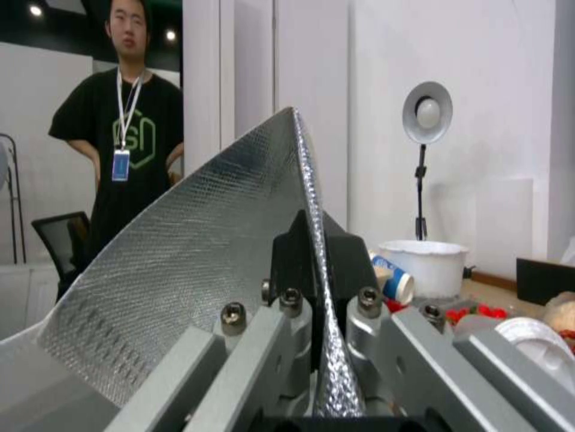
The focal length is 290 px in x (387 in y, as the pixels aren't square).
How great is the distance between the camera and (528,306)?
66.1 centimetres

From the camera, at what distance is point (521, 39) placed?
0.80m

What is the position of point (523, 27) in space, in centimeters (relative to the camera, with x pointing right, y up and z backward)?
(64.7, 39.3, -79.5)

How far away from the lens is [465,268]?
2.951ft

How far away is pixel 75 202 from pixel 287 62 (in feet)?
9.01

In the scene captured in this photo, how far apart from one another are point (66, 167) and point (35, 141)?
311 millimetres

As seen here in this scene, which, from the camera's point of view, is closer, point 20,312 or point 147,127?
point 147,127

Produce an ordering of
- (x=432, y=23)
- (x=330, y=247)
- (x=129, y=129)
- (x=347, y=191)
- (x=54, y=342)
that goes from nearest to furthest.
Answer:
(x=330, y=247), (x=54, y=342), (x=432, y=23), (x=129, y=129), (x=347, y=191)

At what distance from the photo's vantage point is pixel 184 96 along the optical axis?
4.481ft

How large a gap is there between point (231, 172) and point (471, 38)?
1.06 meters

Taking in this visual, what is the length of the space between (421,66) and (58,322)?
48.77 inches

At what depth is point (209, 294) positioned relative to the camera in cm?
18.8

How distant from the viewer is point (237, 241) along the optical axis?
0.613 ft

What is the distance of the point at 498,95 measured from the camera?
85.6 cm

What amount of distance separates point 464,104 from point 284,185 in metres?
1.00

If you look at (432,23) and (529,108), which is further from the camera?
(432,23)

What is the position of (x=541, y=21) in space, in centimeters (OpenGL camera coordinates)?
(66.1, 38.6, -75.8)

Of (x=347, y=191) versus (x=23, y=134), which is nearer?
(x=347, y=191)

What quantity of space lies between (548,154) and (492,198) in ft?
0.48

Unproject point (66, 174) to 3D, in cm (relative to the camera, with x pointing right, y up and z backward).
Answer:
(-226.3, 33.4, -294.1)

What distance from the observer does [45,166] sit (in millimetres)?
2864

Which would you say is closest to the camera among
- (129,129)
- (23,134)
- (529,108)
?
(529,108)

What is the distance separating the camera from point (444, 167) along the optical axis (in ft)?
3.38
